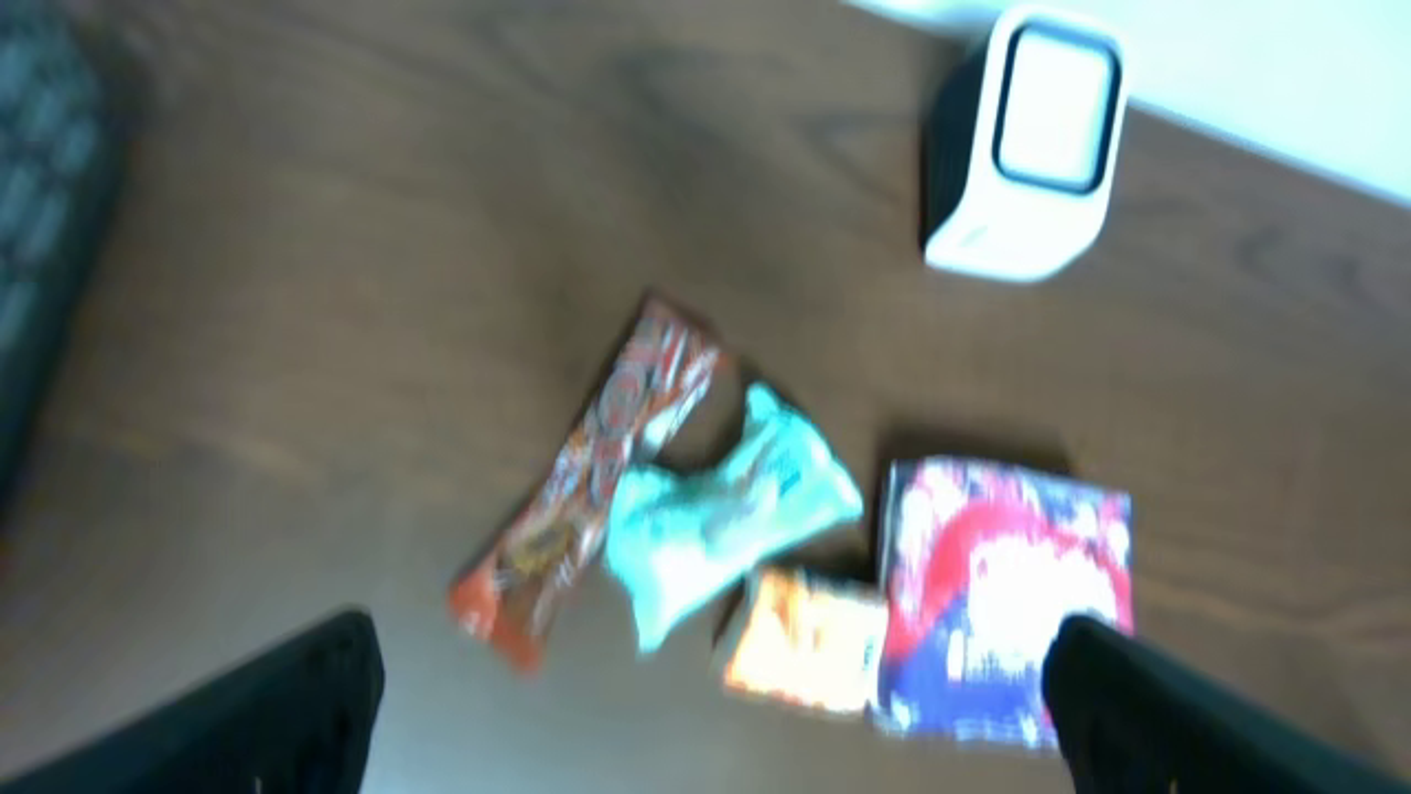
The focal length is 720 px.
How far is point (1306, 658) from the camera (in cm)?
43.6
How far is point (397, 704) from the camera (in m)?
0.302
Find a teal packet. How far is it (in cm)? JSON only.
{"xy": [697, 526], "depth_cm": 31.1}
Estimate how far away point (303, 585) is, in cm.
30.2
